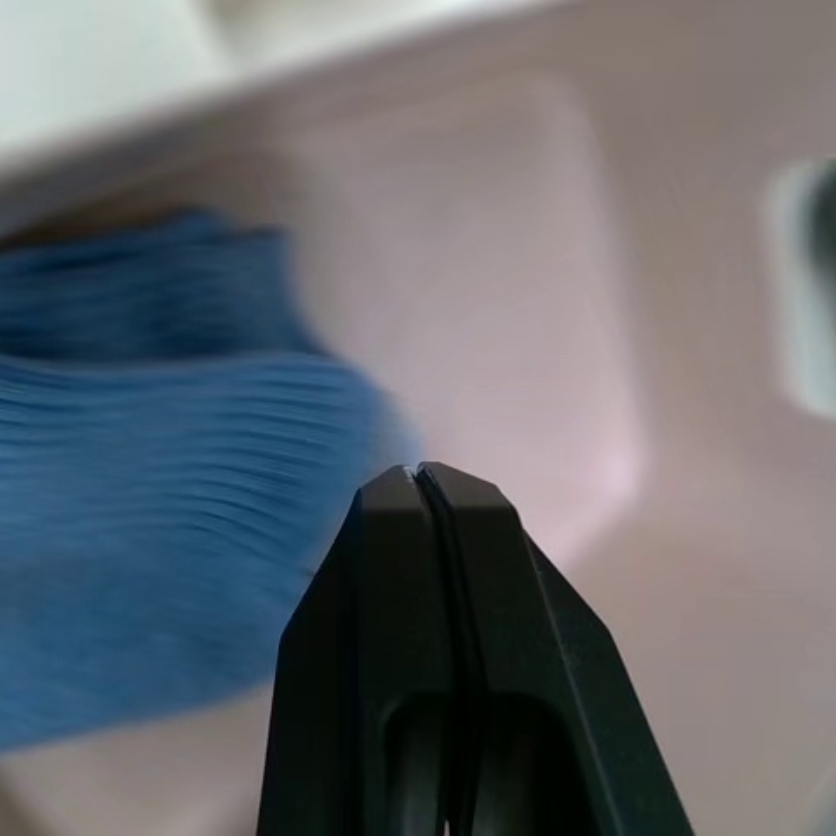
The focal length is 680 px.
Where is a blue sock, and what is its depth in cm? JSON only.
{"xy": [67, 525], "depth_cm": 12.4}
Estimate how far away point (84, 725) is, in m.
0.131
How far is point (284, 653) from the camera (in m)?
0.065
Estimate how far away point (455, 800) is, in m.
0.062
